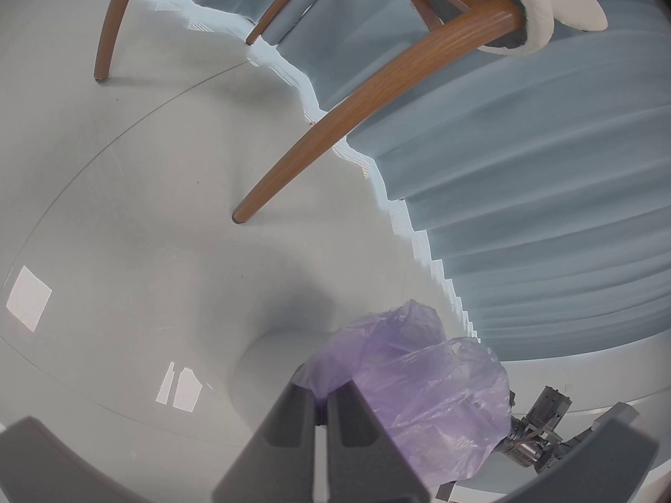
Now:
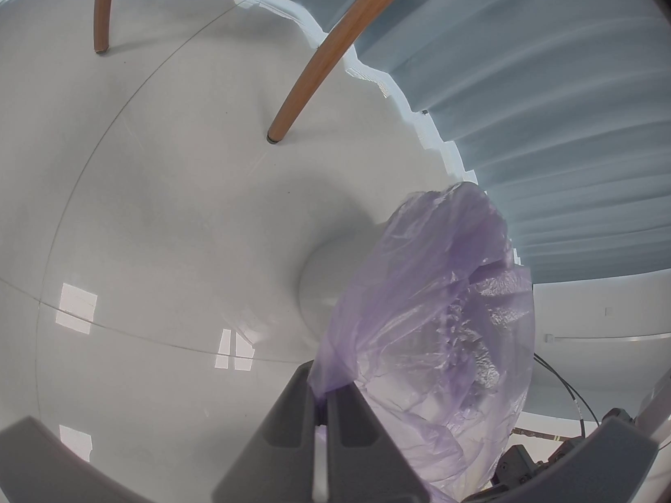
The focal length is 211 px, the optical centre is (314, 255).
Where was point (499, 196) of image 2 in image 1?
[463, 285]
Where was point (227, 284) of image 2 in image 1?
[162, 360]
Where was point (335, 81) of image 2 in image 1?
[321, 160]
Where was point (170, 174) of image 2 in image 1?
[127, 237]
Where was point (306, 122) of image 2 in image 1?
[277, 203]
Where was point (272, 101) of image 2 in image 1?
[248, 176]
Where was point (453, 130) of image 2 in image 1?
[427, 221]
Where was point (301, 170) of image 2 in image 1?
[260, 254]
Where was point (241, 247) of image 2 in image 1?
[182, 326]
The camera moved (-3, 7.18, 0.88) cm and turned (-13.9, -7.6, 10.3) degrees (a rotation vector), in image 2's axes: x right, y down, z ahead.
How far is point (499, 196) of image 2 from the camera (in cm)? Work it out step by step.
Same point in image 1: (463, 285)
Lens distortion: too large to triangulate
Depth ≈ 85.1 cm
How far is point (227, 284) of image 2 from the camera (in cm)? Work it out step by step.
Same point in image 1: (162, 360)
Lens distortion: too large to triangulate
Depth ≈ 27.5 cm
